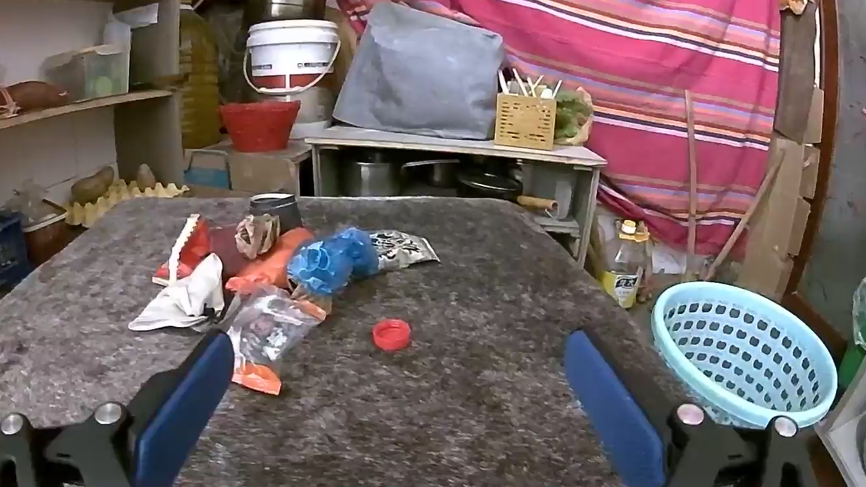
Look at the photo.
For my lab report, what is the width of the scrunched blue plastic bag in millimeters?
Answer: 45
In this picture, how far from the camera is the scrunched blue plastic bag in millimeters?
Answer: 325
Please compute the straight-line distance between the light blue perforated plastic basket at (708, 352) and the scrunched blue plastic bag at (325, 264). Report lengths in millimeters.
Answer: 499
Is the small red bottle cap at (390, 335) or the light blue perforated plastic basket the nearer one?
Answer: small red bottle cap
